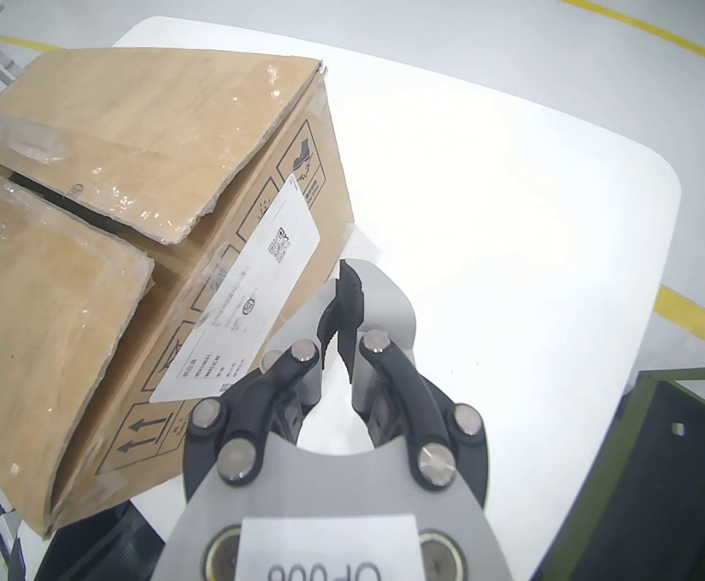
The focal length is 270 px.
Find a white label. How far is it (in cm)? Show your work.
Location: (243, 291)
Edges: (186, 399), (308, 209)
Apparent span = sqrt((308 - 186)**2 + (399 - 209)**2) = 226 px
Physical span ~ 12.9 cm
Depth = focal length * physical span / apparent span = 270 * 12.9 / 226 = 15.4 cm
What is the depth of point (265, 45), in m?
0.408
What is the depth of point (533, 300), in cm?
22.9
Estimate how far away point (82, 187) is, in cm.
12.5
